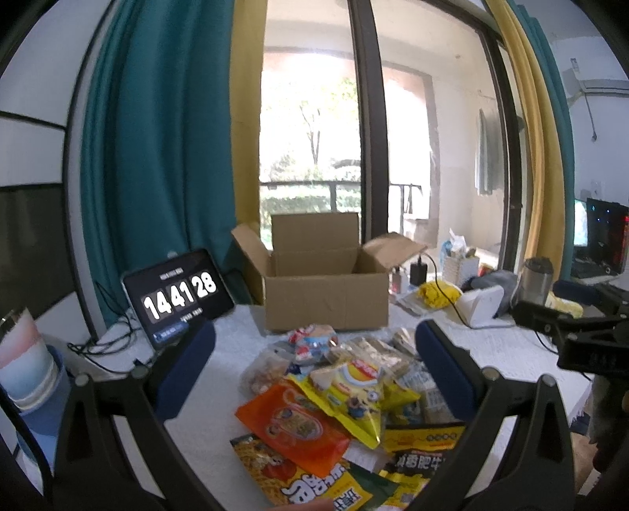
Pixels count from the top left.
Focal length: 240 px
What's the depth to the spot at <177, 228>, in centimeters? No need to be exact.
It's about 52 cm away.

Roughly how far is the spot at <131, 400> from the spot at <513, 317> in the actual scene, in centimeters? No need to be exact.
About 71 cm apart.

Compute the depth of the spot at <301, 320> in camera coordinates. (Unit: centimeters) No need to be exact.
Close to 48 cm.

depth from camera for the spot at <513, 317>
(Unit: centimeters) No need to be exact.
About 45 cm from the camera.

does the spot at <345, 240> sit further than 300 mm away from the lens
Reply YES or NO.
YES

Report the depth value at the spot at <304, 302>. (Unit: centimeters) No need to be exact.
Somewhere near 48 cm.

